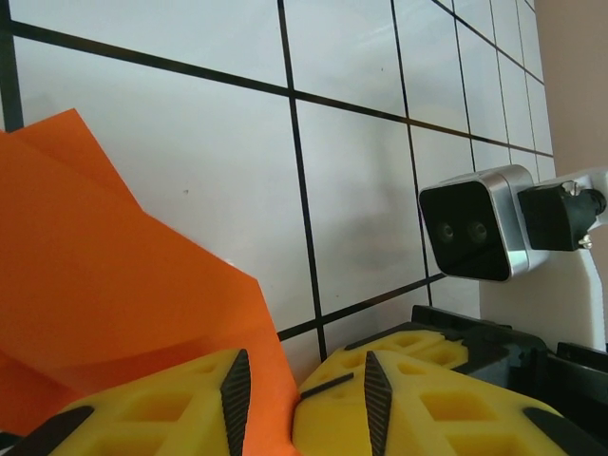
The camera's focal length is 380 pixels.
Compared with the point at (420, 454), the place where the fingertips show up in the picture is higher.
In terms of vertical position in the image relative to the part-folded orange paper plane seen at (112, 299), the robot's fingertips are further down.
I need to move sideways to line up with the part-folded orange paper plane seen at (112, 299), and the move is 0.048 metres to the left.
